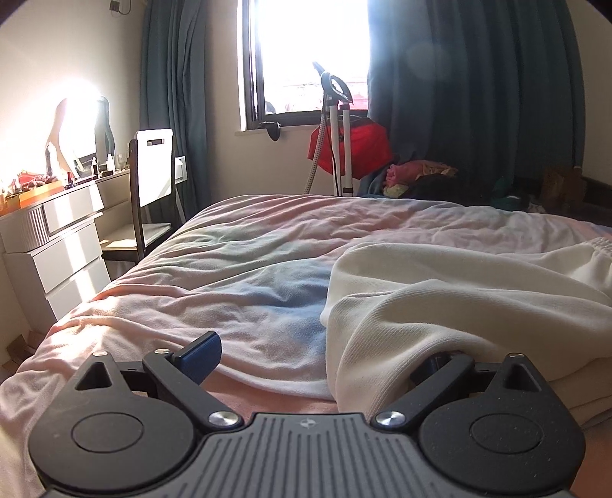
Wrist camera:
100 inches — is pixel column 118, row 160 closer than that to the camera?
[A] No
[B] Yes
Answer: B
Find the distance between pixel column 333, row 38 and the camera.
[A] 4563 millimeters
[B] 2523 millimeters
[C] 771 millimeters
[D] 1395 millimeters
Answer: D
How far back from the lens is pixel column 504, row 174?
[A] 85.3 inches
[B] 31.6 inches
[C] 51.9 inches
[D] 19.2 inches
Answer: C
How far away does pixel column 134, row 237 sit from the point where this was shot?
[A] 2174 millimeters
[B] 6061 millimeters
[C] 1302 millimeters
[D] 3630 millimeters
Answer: C
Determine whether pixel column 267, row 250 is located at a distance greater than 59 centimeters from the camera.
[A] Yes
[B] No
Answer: B
